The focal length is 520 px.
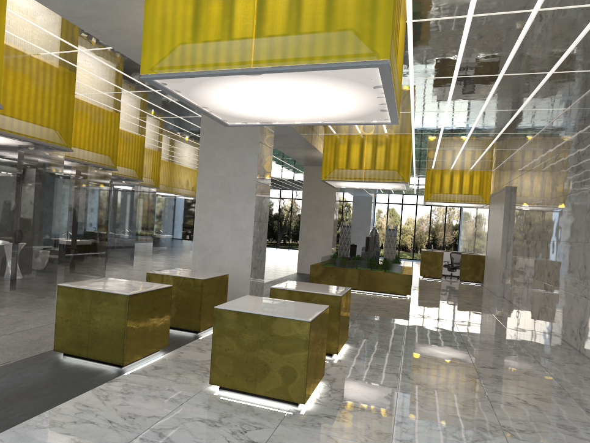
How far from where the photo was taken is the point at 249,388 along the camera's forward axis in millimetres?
6873

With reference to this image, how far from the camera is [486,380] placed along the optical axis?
9.58 metres

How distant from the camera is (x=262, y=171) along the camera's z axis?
537 inches

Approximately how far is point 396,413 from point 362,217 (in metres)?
41.9

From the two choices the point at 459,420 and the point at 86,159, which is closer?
the point at 459,420

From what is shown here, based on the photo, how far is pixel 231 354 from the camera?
693cm

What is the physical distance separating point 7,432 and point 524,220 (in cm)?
1937

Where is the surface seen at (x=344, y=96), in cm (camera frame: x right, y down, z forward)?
(65, -173, 760)

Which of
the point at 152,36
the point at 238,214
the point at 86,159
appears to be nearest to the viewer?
the point at 152,36

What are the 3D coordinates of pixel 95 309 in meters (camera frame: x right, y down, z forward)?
(-2.95, 1.32, 7.38)

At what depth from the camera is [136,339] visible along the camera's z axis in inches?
299

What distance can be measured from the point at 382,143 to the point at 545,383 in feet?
39.4

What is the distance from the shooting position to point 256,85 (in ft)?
23.1

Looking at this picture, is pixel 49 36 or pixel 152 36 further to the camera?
pixel 49 36

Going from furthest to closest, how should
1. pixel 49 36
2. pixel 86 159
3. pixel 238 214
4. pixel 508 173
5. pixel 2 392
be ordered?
1. pixel 508 173
2. pixel 86 159
3. pixel 238 214
4. pixel 49 36
5. pixel 2 392

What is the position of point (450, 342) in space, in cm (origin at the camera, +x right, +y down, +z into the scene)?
(327, 266, 1256)

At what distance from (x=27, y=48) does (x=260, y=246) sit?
746 centimetres

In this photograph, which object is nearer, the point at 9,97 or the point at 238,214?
the point at 9,97

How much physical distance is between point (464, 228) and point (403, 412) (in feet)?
130

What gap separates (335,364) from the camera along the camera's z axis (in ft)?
30.7

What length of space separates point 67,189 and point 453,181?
20183 mm

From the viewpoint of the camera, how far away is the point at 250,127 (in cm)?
1328

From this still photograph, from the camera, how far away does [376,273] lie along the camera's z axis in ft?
68.0
